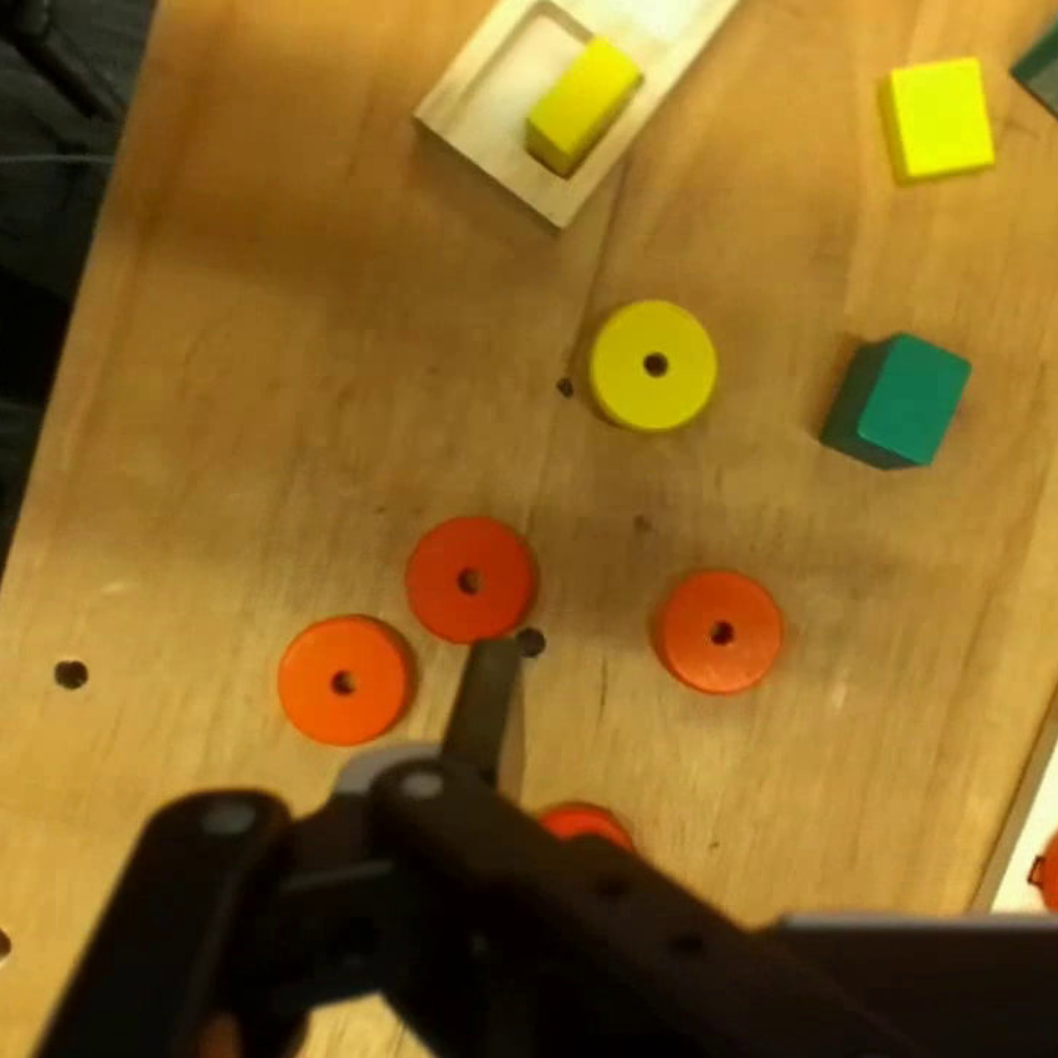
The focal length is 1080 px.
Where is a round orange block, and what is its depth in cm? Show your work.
Position in the image: (344, 678)
Opposite edges: (278, 681), (410, 681)
Span in pixels = 410 - 278 = 132 px
Physical span: about 3.7 cm
Depth = focal length * physical span / span in pixels = 1080 * 3.7 / 132 = 30.3 cm
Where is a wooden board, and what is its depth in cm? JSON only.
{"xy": [481, 105], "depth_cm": 30.8}
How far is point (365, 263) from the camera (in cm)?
30.9
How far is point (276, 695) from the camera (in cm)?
31.0
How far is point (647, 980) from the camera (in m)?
0.080
